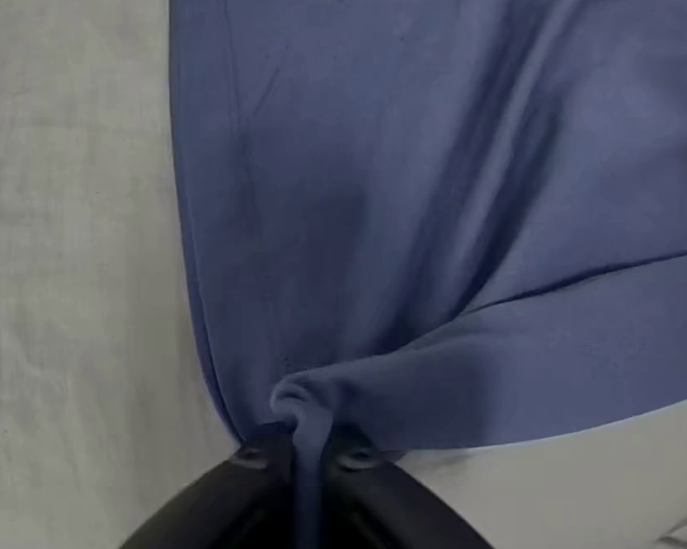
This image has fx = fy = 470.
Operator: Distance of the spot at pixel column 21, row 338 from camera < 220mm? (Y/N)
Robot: Y.
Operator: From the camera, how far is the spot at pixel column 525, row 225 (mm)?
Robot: 140mm.
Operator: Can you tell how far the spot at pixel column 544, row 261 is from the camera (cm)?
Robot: 13.7cm.
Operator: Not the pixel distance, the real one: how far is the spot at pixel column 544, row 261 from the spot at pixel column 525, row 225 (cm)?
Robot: 1.3cm.
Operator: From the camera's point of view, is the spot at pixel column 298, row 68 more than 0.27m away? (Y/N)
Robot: N.
